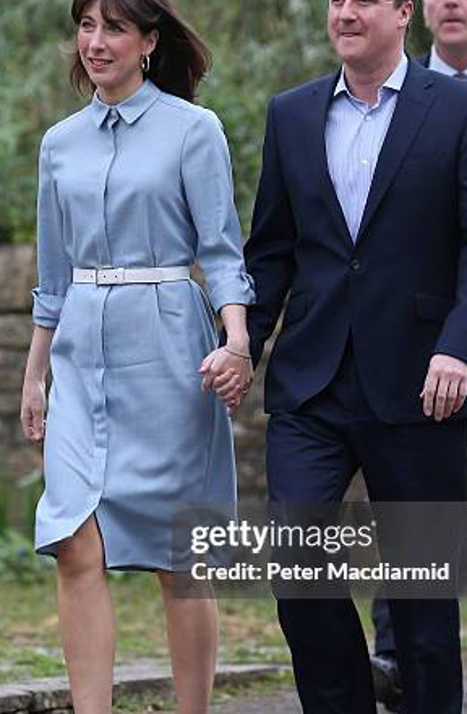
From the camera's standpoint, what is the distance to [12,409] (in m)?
23.7

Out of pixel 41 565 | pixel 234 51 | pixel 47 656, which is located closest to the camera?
pixel 47 656

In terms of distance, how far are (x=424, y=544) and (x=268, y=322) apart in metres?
0.67

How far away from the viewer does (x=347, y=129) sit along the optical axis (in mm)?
10776

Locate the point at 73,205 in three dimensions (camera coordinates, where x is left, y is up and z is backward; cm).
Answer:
(36, 34, -1067)

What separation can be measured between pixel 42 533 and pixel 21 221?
14.2m

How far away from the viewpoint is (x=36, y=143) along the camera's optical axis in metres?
25.9

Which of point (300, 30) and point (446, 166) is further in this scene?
point (300, 30)

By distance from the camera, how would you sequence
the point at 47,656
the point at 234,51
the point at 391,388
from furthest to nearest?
1. the point at 234,51
2. the point at 47,656
3. the point at 391,388

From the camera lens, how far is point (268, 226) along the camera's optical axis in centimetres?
1088

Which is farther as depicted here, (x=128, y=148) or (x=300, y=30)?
(x=300, y=30)

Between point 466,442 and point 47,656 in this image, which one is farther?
point 47,656

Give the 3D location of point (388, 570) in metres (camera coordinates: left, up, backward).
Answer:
(-0.34, -0.47, -10.58)

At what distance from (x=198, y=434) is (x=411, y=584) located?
61 cm

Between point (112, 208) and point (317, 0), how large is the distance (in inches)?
617

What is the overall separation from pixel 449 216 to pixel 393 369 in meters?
0.38

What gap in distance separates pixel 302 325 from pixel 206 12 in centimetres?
1562

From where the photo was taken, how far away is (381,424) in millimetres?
10443

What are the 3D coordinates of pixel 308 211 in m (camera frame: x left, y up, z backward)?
(-0.17, 0.32, -10.66)

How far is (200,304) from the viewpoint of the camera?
10681 mm

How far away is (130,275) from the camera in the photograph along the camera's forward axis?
1060cm

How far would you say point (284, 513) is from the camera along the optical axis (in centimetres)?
1050

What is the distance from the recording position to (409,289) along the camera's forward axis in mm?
10492
